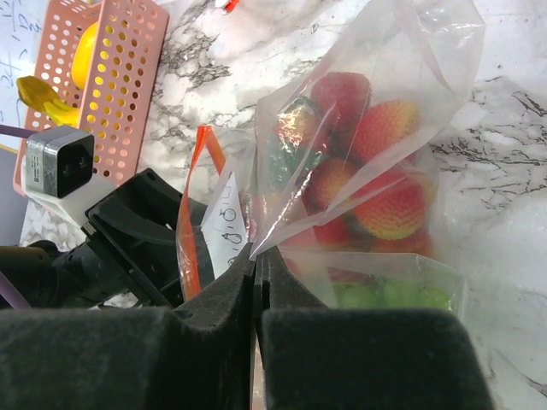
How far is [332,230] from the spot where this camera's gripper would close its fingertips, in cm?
5.5

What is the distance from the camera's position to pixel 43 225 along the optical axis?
2.092 feet

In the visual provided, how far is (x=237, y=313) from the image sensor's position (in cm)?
7.6

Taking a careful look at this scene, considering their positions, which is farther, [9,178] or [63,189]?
[9,178]

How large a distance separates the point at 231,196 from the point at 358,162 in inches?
2.96

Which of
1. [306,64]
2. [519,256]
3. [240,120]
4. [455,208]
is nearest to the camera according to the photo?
[519,256]

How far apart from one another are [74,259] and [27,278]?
3.5cm

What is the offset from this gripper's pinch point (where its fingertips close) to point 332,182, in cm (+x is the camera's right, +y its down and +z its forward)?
(3.8, -3.2, 3.7)

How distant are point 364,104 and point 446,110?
59 millimetres

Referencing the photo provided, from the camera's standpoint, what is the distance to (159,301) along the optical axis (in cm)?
25.1

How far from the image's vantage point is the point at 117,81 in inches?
15.73

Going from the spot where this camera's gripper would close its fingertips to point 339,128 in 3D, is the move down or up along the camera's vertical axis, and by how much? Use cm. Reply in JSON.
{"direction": "up", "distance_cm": 6.4}

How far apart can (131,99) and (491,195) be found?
0.403 metres

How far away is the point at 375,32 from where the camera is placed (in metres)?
0.252

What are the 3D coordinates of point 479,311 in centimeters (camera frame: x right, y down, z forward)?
(12.0, 6.1, 19.5)

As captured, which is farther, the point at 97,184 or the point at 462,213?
the point at 97,184

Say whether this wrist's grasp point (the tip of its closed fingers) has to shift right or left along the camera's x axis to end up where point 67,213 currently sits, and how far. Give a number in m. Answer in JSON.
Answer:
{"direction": "left", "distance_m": 0.142}

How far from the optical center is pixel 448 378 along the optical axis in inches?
1.19

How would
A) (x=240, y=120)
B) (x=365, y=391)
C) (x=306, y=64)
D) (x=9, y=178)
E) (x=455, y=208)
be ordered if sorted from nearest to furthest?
(x=365, y=391), (x=455, y=208), (x=306, y=64), (x=240, y=120), (x=9, y=178)

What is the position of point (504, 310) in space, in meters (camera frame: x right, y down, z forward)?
(0.130, 0.059, 0.188)

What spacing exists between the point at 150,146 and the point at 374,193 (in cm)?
33.1

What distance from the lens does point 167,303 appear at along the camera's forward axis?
25.2 cm

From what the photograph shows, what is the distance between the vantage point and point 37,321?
1.31 inches

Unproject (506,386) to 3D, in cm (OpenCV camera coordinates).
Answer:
(12.8, 9.9, 18.3)

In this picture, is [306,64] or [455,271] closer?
[455,271]

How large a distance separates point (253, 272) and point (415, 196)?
0.427 ft

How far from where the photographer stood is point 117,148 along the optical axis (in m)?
0.425
